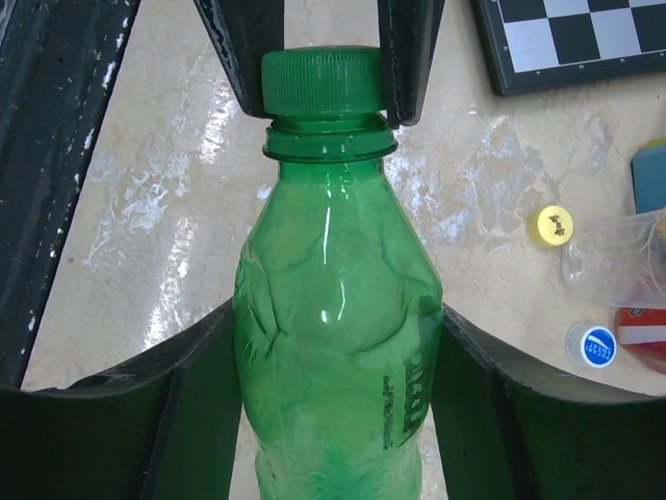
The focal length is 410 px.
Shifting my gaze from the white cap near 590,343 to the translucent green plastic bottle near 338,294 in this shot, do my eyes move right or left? Left.
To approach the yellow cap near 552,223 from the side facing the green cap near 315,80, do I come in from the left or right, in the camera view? Left.
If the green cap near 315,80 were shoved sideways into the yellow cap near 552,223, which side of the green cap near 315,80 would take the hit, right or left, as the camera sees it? Right.
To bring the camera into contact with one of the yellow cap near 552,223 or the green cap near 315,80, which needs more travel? The yellow cap.
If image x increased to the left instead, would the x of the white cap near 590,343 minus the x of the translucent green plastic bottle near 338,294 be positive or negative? Negative.
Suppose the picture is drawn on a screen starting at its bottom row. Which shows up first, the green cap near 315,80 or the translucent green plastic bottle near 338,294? The translucent green plastic bottle.
